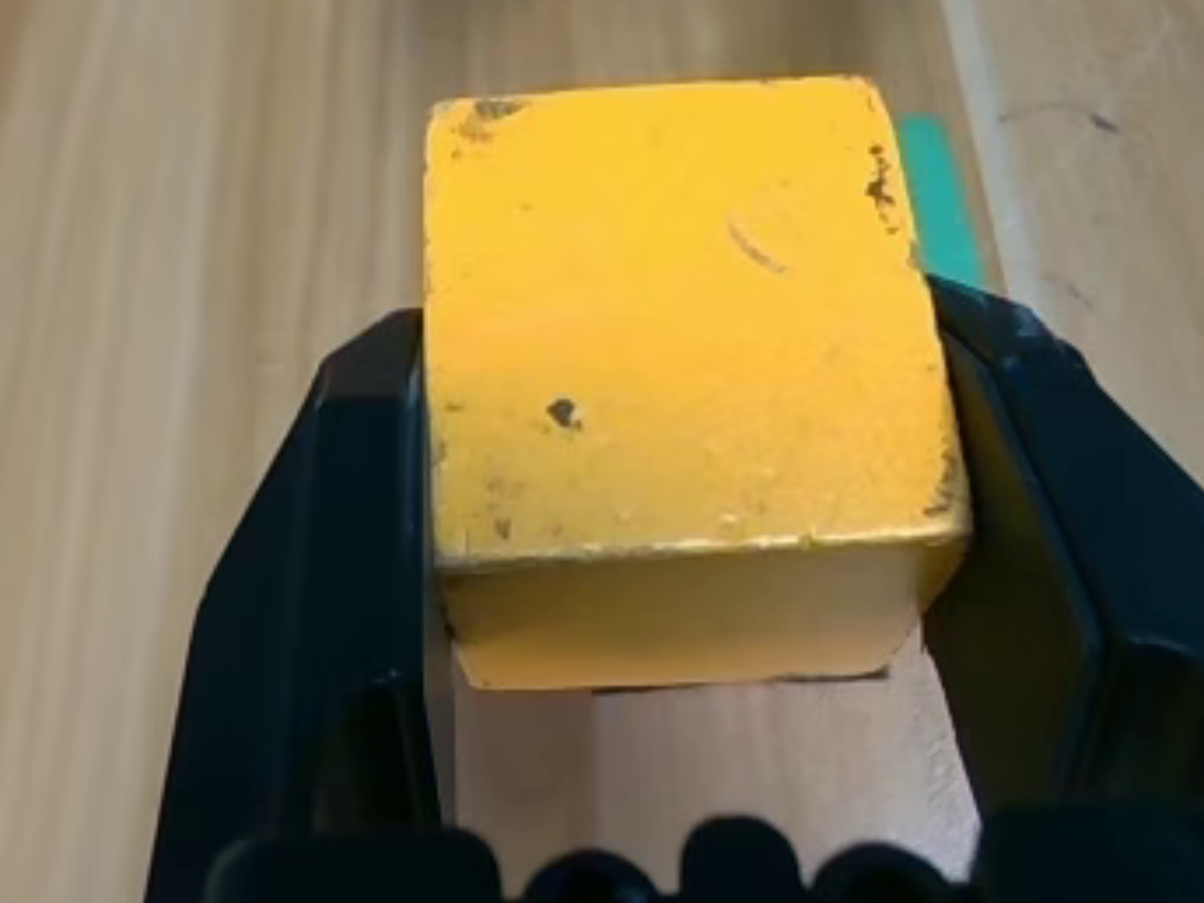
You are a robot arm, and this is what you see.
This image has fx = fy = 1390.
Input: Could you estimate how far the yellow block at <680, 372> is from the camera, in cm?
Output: 10.7 centimeters
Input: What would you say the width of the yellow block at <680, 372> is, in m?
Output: 0.040 meters
